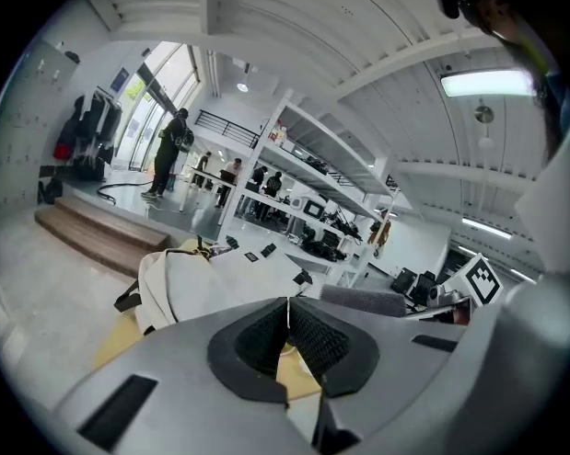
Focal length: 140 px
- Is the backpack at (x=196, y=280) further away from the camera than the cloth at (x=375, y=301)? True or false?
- true
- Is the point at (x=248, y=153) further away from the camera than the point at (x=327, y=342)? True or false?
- true
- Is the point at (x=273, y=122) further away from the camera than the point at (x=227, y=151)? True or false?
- false
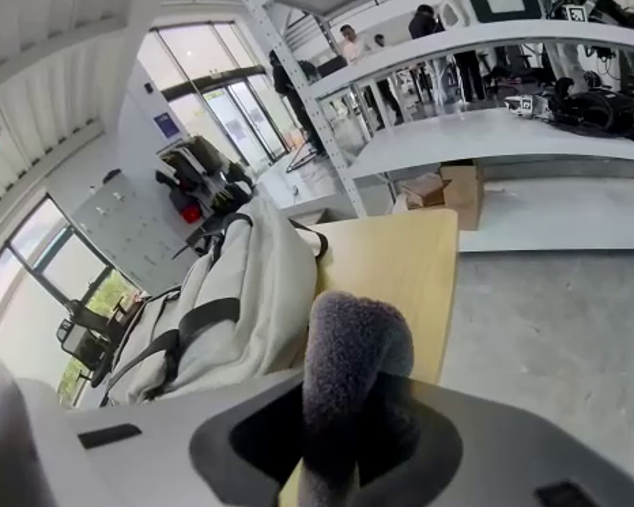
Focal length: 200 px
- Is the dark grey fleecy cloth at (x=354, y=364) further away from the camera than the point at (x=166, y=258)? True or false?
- false
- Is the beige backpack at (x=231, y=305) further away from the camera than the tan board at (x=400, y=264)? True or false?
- false
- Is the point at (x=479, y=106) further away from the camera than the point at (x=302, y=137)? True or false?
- false
